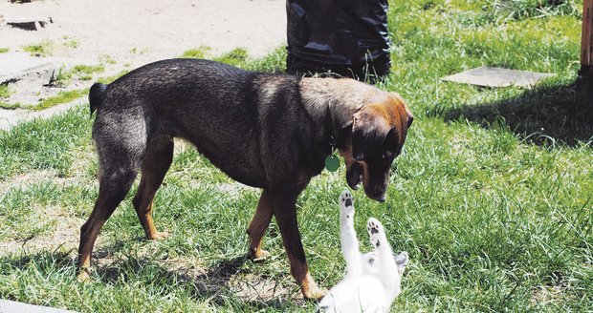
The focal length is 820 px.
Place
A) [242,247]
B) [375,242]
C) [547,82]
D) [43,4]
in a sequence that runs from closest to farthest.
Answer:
[375,242], [242,247], [547,82], [43,4]

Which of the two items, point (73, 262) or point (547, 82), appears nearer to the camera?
point (73, 262)

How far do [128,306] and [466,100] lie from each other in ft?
14.0

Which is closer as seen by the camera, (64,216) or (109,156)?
(109,156)

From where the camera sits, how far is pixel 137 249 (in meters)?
4.57

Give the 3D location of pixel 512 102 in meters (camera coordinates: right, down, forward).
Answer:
(1.85, -0.46, 6.99)

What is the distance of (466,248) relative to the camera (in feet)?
13.9

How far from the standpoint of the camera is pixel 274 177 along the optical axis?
4.04m

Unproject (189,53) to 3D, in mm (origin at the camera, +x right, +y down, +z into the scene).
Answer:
(-1158, -1117, 8875)

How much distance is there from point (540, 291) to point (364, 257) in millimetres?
947

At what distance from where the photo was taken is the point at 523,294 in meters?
3.84

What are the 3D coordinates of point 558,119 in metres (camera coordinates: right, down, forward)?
(2.12, -0.30, 6.62)

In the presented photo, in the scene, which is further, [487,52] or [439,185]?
[487,52]

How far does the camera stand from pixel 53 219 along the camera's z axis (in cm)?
495

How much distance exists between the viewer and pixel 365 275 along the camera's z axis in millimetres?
3691

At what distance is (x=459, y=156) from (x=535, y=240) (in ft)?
5.34

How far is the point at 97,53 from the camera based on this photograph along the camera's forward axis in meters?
9.23

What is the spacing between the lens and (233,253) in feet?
14.8

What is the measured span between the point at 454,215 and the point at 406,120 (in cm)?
96

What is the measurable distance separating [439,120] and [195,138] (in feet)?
9.13

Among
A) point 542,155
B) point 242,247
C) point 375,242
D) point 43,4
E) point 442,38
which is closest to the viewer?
point 375,242

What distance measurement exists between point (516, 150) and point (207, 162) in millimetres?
2262

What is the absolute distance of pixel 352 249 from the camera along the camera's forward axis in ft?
12.6
